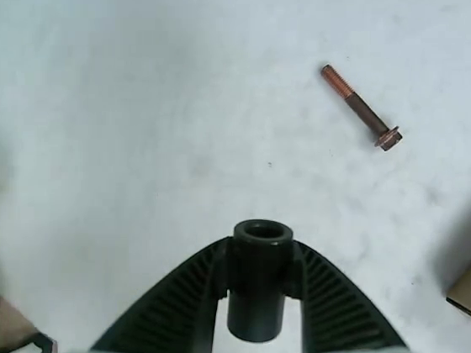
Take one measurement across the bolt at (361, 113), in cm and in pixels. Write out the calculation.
Real size ~ 6.6 cm
Endpoints: (324, 78), (395, 144)
Size in pixels = sqrt((395 - 324)**2 + (144 - 78)**2) = 97 px
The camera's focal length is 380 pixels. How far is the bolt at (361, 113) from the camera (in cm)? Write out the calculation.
Depth = focal length * real size / size in pixels = 380 * 6.6 / 97 = 25.9 cm
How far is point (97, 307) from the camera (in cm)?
26.8
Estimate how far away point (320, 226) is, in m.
0.265
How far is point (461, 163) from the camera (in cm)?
26.2
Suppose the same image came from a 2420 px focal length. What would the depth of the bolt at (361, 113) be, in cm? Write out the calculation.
Depth = focal length * real size / size in pixels = 2420 * 6.6 / 97 = 164.7 cm
